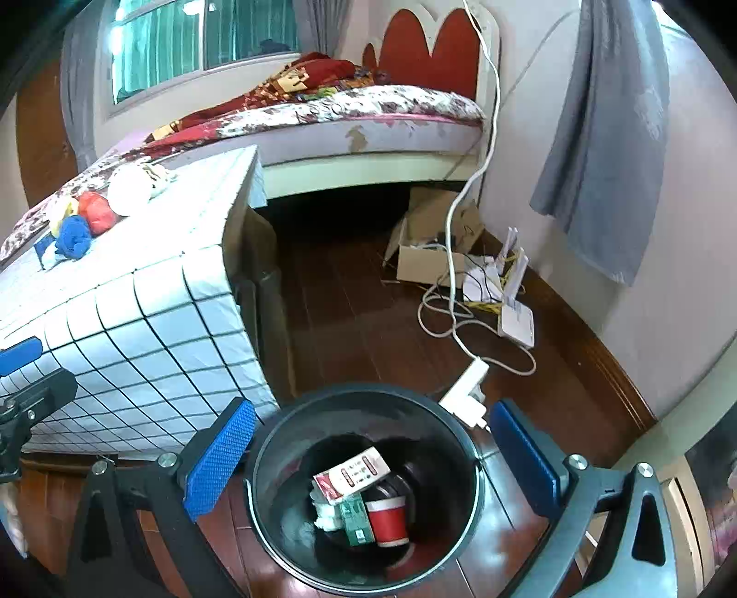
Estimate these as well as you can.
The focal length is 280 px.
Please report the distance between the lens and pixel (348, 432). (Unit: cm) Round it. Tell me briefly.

The distance between the lens and pixel (348, 432) is 37 cm.

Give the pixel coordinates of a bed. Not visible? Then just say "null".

(359, 115)

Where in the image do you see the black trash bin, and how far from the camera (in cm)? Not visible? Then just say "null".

(277, 497), 29 cm

